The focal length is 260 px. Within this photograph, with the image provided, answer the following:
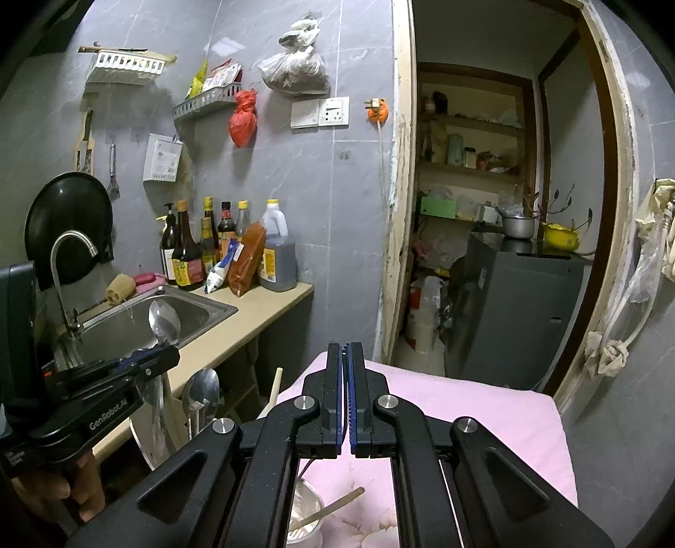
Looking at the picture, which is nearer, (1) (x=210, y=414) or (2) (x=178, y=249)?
(1) (x=210, y=414)

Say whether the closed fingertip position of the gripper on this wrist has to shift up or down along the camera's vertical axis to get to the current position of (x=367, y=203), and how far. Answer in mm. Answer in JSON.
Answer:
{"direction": "up", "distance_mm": 246}

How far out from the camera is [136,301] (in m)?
0.598

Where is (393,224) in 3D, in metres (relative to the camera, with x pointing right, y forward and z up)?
(0.139, 0.648, 0.157)

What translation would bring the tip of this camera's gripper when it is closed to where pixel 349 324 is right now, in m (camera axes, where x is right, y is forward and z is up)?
(0.029, 0.651, -0.083)

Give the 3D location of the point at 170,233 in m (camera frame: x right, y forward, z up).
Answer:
(-0.528, 0.676, 0.161)

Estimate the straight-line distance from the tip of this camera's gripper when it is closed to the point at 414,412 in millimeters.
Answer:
61

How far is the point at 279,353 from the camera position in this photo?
0.923 m

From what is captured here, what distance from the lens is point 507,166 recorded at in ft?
4.741

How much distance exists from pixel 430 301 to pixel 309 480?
1.466 m

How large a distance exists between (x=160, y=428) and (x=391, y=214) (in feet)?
2.095

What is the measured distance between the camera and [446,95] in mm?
1437

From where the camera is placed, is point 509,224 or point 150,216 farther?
point 509,224

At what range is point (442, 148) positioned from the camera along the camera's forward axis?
1574 millimetres

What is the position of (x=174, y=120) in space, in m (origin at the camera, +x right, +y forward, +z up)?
(-0.592, 0.652, 0.591)

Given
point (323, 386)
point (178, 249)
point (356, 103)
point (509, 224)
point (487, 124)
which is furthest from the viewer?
point (487, 124)

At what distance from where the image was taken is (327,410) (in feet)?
0.247

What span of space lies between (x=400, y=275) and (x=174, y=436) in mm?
646

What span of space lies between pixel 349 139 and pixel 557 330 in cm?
117.0

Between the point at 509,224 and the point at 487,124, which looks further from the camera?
the point at 487,124

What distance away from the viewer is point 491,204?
1610 millimetres

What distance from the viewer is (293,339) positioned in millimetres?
876

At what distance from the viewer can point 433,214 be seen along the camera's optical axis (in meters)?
1.628

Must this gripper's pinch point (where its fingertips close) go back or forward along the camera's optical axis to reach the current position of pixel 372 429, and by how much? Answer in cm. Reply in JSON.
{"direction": "back", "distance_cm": 6.0}

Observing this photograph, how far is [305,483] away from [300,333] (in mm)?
731

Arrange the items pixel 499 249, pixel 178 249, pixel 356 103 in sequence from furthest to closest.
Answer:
pixel 499 249 > pixel 178 249 > pixel 356 103

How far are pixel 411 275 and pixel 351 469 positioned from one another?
1.504 m
